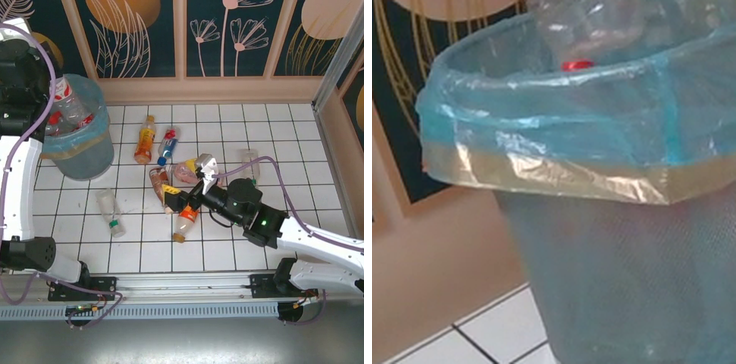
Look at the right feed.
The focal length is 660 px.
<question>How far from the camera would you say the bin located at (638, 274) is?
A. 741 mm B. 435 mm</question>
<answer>B. 435 mm</answer>
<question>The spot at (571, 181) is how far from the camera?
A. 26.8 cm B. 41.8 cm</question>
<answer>B. 41.8 cm</answer>
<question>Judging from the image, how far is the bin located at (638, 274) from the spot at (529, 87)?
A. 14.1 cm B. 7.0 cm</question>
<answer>A. 14.1 cm</answer>
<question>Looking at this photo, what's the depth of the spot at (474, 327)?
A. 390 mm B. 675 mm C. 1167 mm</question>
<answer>B. 675 mm</answer>
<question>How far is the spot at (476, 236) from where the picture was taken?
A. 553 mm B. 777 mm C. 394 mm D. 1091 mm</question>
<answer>B. 777 mm</answer>
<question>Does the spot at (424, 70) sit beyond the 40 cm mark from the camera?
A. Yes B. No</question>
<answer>A. Yes</answer>
